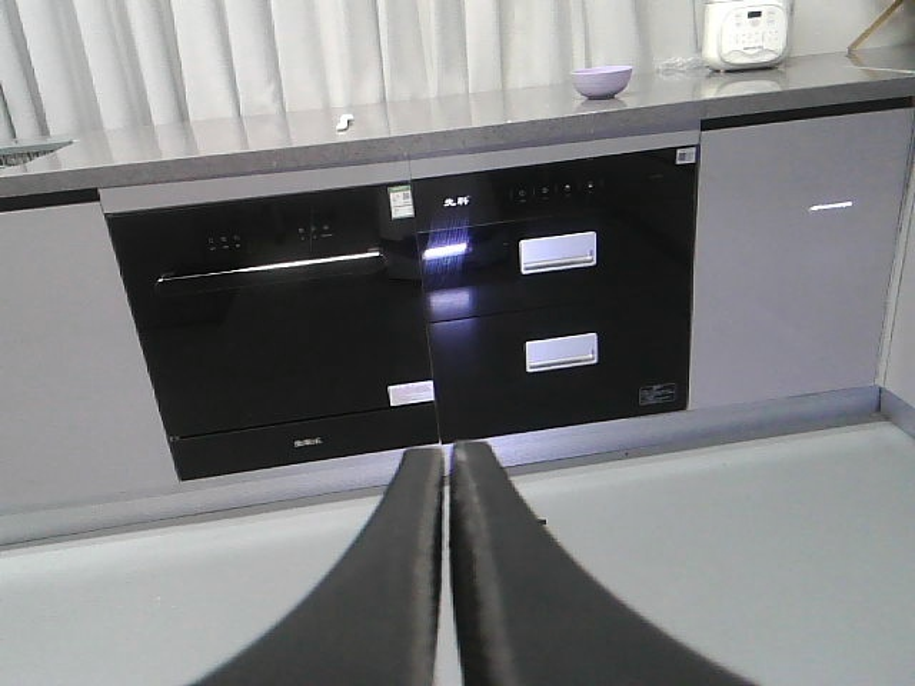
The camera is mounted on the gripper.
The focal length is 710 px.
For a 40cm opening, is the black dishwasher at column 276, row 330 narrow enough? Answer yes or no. No
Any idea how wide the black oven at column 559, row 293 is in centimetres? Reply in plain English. 57.6cm or so.
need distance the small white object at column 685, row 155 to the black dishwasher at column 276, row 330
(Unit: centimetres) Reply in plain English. It's about 90.3cm.
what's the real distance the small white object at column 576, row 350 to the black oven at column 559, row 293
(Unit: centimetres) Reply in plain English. Approximately 14.8cm.
